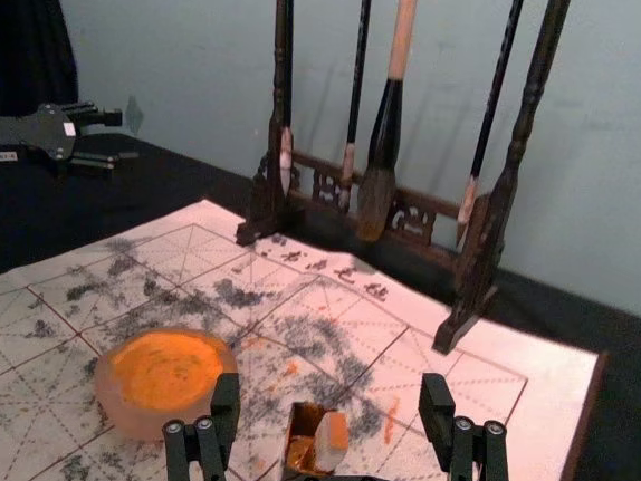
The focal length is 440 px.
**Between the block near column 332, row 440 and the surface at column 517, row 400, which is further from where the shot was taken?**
The surface at column 517, row 400, I'd say.

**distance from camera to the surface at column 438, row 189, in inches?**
I'd estimate 20.2 inches.

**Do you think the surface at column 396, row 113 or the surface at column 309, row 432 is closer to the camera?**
The surface at column 309, row 432 is closest.

